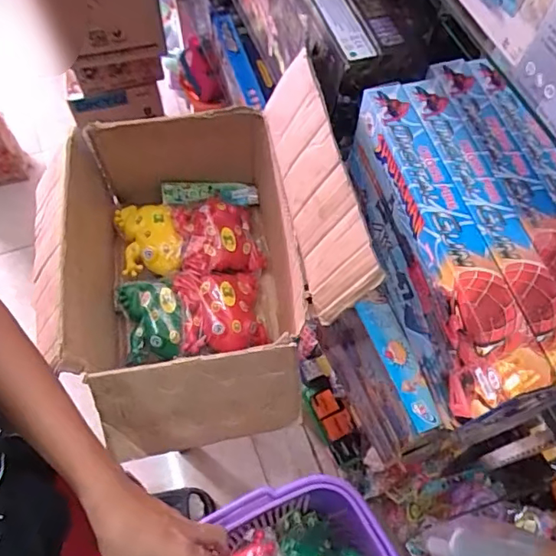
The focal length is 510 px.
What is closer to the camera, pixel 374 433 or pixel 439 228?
pixel 439 228

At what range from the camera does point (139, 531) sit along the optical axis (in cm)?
48.2

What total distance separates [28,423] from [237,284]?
0.472 metres

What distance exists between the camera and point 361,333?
77.4 cm

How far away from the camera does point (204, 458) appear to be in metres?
1.430

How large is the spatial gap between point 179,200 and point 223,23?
52.4 centimetres

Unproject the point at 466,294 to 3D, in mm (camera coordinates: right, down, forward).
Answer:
(195, 17, 534)

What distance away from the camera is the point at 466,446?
122.7 cm

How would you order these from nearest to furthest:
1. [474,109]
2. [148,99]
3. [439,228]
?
[439,228]
[474,109]
[148,99]

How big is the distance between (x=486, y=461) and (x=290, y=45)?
39.22 inches

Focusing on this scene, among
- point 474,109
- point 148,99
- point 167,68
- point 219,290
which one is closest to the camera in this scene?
point 474,109

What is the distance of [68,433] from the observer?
48.2cm

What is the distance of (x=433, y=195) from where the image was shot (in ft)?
1.907

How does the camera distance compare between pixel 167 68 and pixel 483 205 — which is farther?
pixel 167 68

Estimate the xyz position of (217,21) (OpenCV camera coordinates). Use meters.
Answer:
(-0.146, -0.614, 1.231)

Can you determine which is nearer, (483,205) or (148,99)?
(483,205)

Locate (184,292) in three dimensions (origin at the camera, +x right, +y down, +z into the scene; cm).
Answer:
(-15.9, 2.4, 86.8)

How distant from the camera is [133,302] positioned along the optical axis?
0.865 metres

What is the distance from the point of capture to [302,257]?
71.3 centimetres

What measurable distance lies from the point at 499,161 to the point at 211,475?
1.142 meters

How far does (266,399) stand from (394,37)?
49.9 cm

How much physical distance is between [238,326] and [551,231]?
476 millimetres

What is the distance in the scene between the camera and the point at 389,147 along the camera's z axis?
62.0cm
